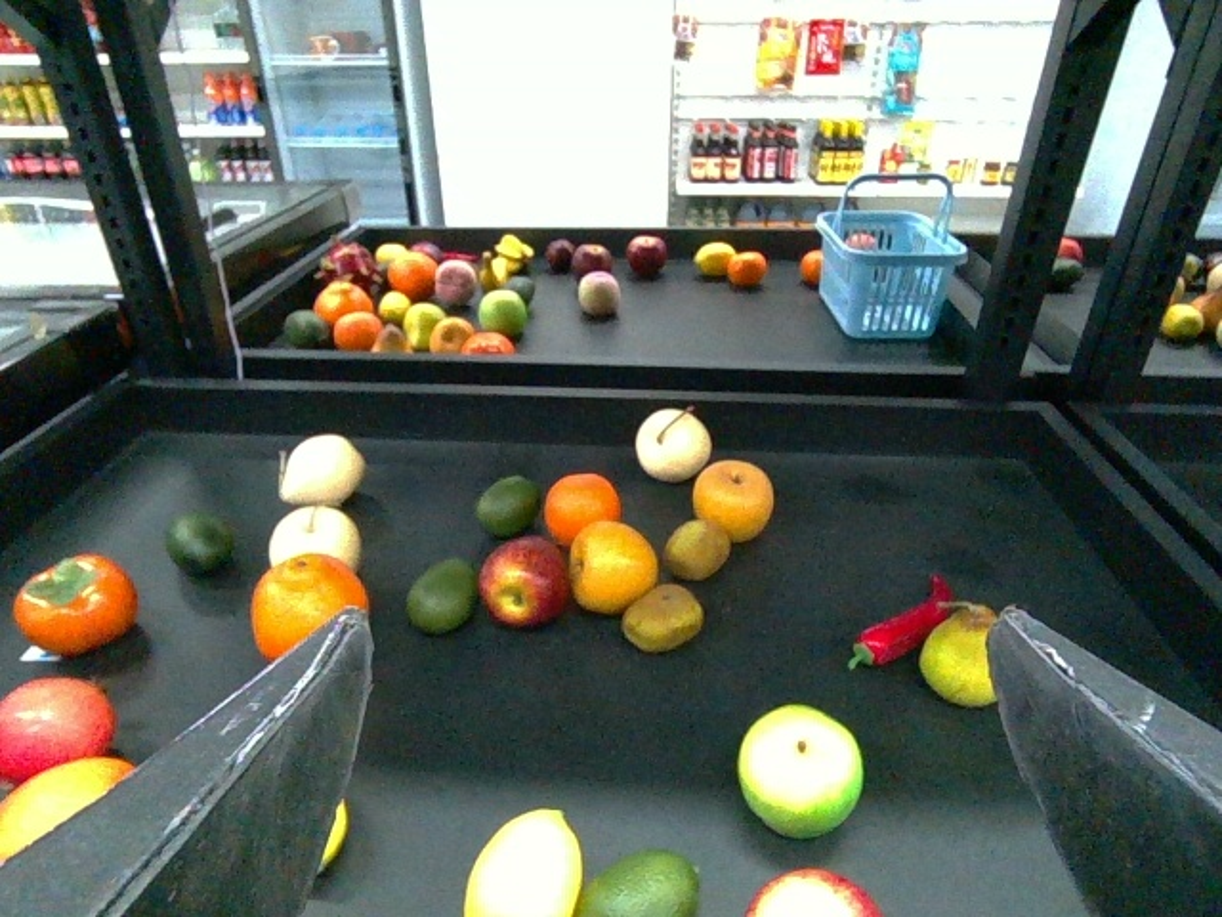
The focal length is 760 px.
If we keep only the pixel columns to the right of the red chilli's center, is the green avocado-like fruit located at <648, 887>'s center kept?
no
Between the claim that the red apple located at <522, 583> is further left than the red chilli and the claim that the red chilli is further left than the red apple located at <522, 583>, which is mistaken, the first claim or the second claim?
the second claim
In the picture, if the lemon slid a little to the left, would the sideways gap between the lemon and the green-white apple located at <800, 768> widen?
yes
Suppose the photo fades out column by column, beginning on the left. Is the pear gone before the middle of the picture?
no
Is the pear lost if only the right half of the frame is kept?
no
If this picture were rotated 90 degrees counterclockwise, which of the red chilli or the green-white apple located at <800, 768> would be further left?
the red chilli
